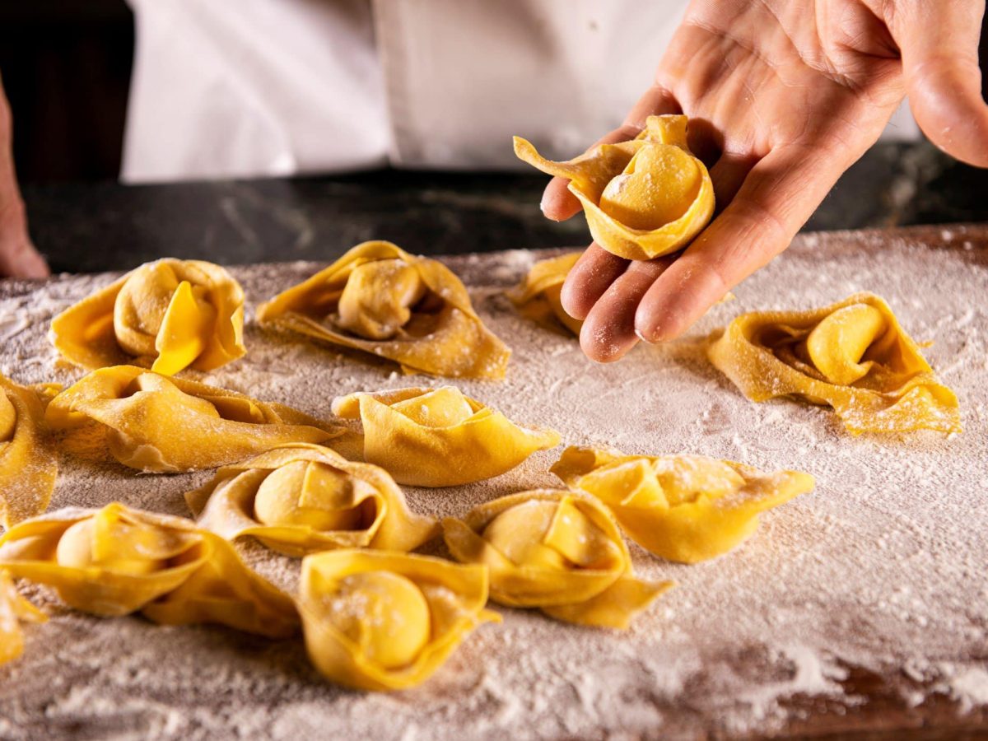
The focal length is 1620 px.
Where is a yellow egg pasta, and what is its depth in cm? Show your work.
Pixel: (176, 419)
Endpoints: (48, 407), (342, 431)
Size in pixels = √((342 − 48)² + (431 − 407)²) = 295 px
True size ≈ 7.0 cm
Depth = focal length × true size / size in pixels = 1620 × 7.0 / 295 = 38.4 cm
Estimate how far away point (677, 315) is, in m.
0.39
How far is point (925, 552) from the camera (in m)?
0.36
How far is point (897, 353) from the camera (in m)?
0.42
